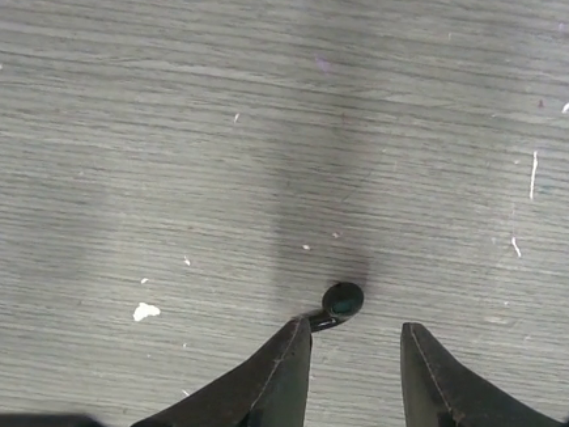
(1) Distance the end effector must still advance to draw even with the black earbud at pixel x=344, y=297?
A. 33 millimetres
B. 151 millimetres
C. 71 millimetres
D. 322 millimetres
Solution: A. 33 millimetres
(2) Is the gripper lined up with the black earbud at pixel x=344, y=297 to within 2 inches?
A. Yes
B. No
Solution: A. Yes
